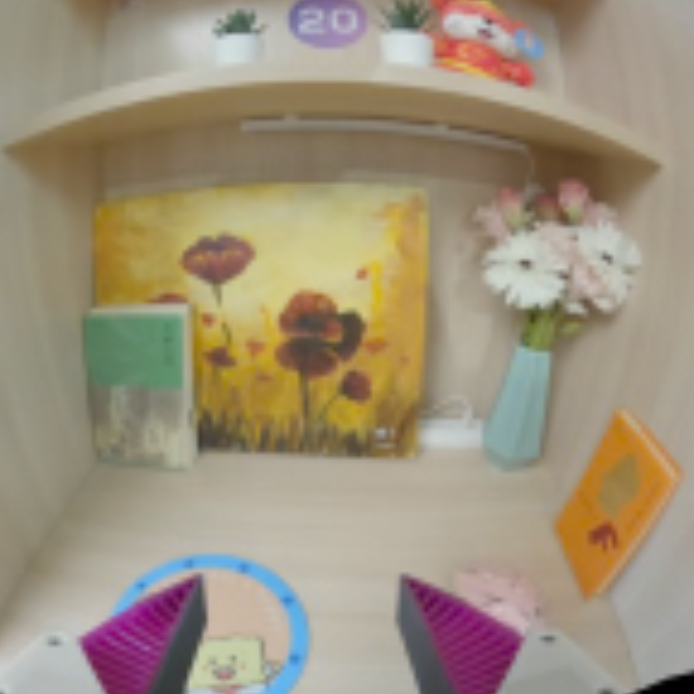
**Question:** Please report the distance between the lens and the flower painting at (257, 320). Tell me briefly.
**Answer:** Close to 23.0 in.

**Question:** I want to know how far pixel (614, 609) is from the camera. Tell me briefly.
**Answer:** 14.1 in from the camera.

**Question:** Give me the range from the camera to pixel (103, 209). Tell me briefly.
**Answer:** Close to 21.7 in.

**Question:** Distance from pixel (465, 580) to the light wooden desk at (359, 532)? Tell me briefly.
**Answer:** They're about 6.0 in apart.

